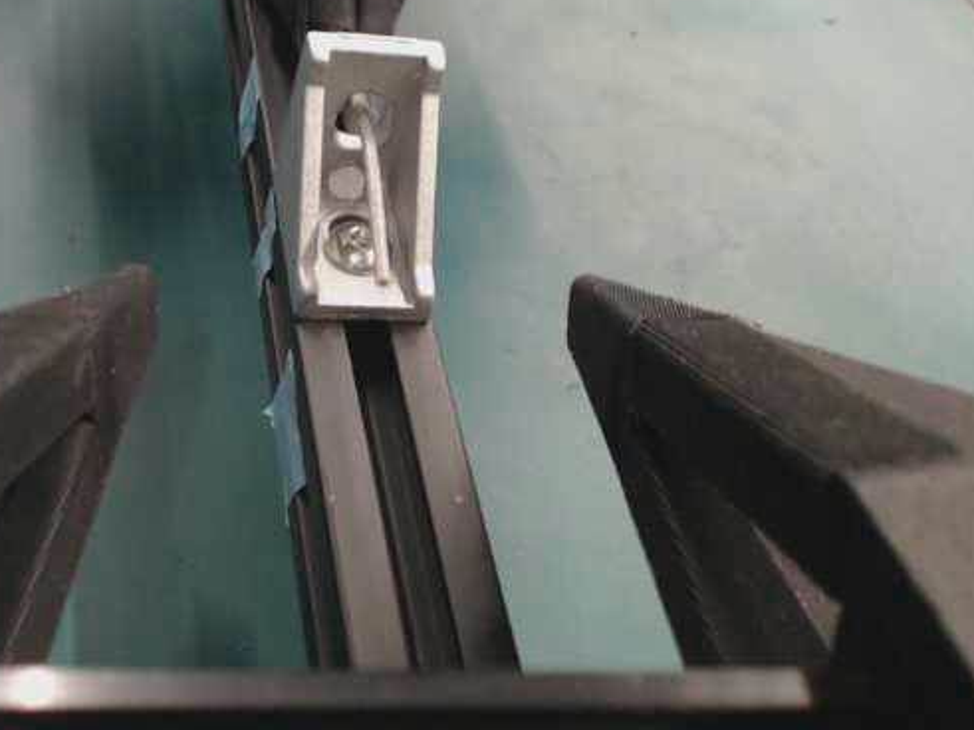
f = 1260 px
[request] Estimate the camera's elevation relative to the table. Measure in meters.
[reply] 0.161
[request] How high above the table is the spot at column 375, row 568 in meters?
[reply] 0.035
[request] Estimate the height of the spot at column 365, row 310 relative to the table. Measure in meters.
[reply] 0.038
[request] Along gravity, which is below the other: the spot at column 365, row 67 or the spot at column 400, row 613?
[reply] spot at column 400, row 613
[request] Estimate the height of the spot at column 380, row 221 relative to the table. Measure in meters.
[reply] 0.042
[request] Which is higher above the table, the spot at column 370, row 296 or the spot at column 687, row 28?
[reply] spot at column 370, row 296
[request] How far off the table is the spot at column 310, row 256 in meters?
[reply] 0.040
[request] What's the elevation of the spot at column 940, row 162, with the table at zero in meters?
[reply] 0.000
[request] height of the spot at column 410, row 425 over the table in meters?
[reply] 0.035
